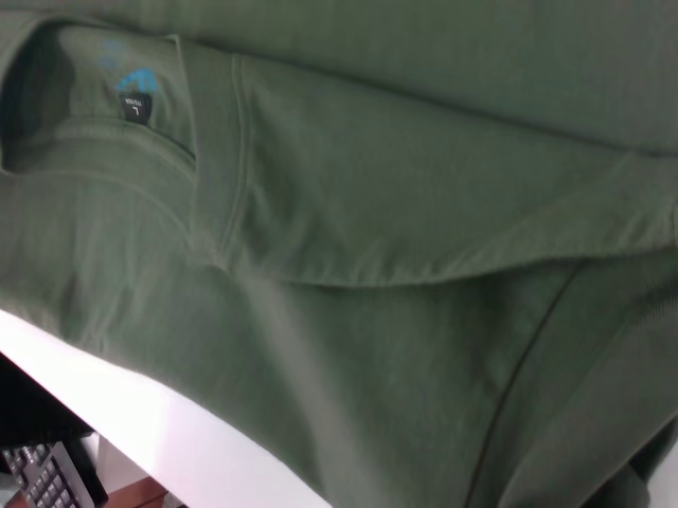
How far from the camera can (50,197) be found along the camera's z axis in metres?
0.36

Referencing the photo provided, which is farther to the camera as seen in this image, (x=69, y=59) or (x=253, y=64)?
(x=69, y=59)

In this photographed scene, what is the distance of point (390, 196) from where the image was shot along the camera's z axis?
0.24 m

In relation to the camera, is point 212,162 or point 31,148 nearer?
point 212,162

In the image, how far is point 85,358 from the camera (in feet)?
1.17

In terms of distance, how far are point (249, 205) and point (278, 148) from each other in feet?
0.09

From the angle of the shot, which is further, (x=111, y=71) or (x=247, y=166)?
(x=111, y=71)

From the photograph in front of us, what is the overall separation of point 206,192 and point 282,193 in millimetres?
38

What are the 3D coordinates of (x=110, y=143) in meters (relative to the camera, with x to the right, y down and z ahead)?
(-0.117, -0.056, 0.322)

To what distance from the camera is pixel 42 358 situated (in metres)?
0.38

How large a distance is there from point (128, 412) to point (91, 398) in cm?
3.2

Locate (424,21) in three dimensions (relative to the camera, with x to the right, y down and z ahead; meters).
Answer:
(0.028, -0.082, 0.226)

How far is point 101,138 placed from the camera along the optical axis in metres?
0.33

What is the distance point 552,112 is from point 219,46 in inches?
5.88

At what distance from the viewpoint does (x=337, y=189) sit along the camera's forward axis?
25.0cm

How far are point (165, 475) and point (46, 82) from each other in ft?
0.71

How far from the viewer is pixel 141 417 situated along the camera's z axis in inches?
13.15

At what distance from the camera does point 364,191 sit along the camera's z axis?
0.799 ft

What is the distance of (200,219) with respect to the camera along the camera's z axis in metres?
0.28

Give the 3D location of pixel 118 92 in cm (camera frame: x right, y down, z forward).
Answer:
(-11.1, -8.0, 31.6)

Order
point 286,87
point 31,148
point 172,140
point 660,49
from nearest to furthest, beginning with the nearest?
point 660,49, point 286,87, point 172,140, point 31,148

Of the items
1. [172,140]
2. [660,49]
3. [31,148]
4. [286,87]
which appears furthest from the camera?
[31,148]

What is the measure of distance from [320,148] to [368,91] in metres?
0.03
